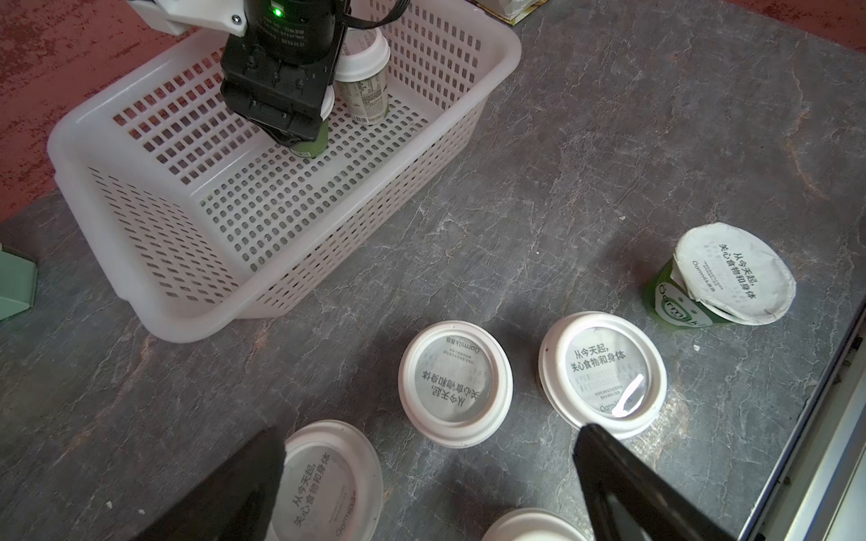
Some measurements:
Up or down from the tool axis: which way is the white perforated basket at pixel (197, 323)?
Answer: In the gripper's frame, the vertical direction toward the white perforated basket at pixel (197, 323) is down.
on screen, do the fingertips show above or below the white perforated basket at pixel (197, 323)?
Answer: The fingertips appear below the white perforated basket at pixel (197, 323) in the shot.
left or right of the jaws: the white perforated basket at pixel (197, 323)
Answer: Horizontally, the white perforated basket at pixel (197, 323) is offset from the gripper to the left.
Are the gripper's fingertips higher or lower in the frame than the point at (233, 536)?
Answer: The gripper's fingertips are higher in the frame.
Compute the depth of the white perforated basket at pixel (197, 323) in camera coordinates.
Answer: The camera depth at the white perforated basket at pixel (197, 323) is 0.181 m.
